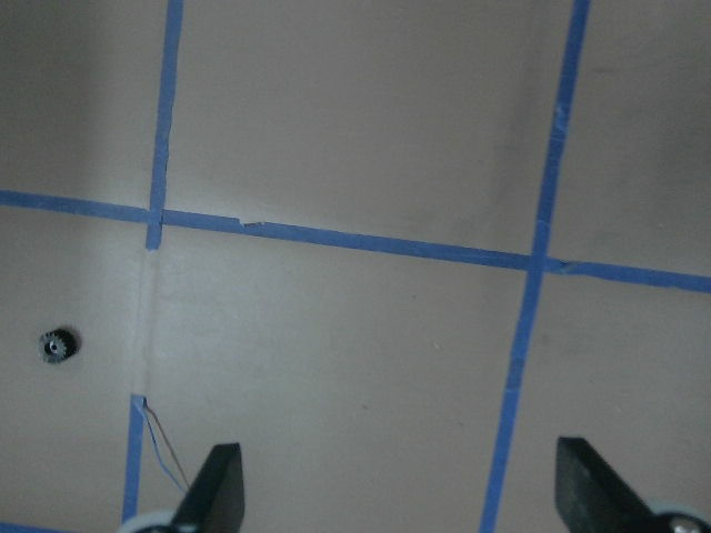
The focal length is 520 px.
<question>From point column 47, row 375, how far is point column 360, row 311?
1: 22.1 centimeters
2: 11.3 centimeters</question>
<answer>1</answer>
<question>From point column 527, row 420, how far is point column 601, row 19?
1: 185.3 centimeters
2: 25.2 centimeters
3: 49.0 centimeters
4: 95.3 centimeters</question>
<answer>2</answer>
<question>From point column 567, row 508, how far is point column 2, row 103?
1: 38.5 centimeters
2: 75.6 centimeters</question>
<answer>1</answer>
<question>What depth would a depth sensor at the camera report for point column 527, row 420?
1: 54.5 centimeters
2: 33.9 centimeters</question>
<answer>2</answer>
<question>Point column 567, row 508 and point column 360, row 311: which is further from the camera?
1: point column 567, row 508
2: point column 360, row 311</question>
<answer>2</answer>
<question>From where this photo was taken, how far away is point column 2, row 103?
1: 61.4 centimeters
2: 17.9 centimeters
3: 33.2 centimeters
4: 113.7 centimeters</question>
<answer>3</answer>
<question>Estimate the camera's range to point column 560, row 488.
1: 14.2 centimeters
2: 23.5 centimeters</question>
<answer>1</answer>
